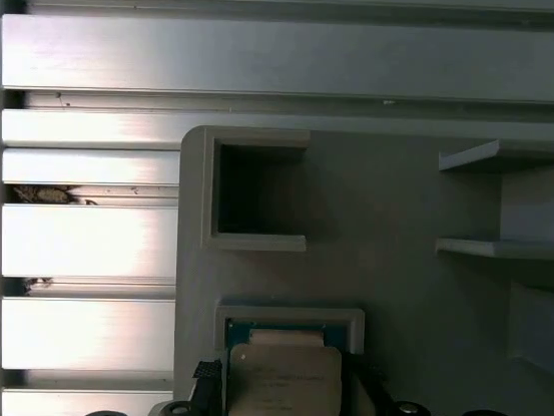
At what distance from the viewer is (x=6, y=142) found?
164 millimetres

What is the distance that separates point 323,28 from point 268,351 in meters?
0.134

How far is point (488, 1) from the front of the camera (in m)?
0.176

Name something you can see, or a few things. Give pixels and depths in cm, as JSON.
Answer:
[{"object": "grey holder tray", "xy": [413, 220], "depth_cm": 16.7}, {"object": "cpu", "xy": [285, 391], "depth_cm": 14.3}]

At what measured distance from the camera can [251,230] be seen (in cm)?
16.2

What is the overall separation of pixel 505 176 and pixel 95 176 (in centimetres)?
17.2

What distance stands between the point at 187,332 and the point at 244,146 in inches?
3.22

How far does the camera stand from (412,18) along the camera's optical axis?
6.91 inches

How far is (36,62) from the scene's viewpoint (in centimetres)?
16.4

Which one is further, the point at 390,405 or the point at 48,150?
the point at 48,150

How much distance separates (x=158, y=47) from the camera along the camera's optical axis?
0.167 m

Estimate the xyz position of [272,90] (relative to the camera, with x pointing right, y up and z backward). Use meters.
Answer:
(-0.002, 0.050, -0.170)

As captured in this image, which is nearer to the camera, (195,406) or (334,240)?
(195,406)

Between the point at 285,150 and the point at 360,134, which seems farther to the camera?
the point at 360,134

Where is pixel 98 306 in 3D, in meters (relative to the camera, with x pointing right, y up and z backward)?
(-0.076, -0.042, -0.164)

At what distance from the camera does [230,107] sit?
17.0 cm

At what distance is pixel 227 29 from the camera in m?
0.169

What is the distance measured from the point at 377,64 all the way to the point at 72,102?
13.1 cm
